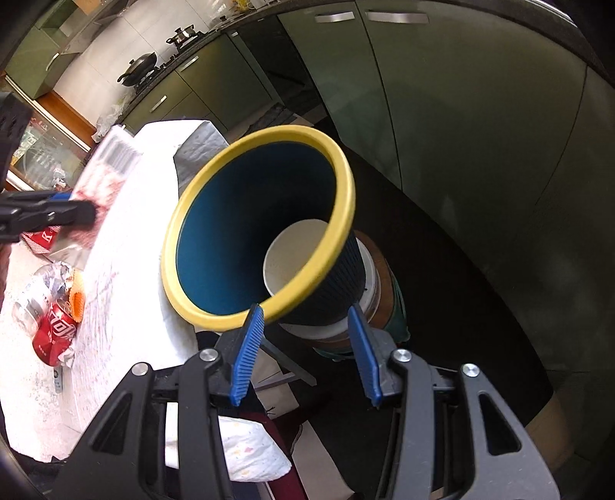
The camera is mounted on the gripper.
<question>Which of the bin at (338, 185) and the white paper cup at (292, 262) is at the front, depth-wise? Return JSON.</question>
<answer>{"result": "bin"}</answer>
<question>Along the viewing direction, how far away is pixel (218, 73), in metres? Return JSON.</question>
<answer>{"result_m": 1.15}</answer>
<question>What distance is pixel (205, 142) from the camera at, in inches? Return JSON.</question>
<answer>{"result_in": 20}</answer>
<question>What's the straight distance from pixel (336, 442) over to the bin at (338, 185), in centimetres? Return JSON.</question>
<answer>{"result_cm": 83}</answer>
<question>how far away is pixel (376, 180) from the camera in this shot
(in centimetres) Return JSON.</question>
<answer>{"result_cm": 92}</answer>
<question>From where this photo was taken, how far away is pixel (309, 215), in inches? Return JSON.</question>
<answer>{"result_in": 14}</answer>
